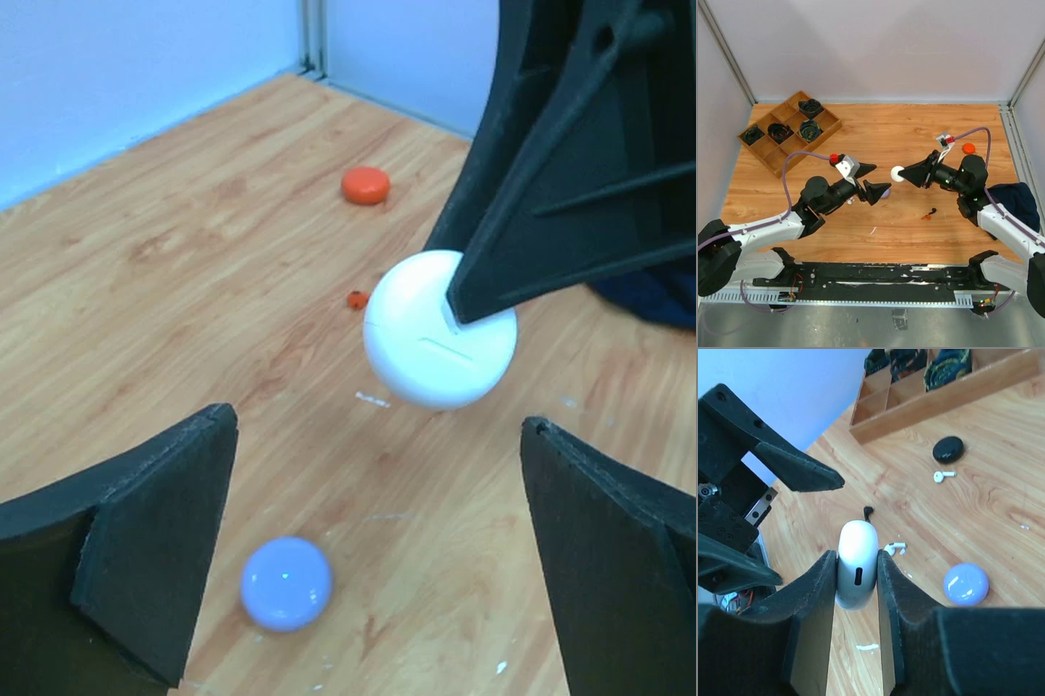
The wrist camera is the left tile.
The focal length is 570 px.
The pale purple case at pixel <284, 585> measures 4.9 cm across.
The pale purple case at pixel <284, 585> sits 30.0 cm from the camera.
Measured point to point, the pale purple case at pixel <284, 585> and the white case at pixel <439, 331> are 19.9 cm apart.
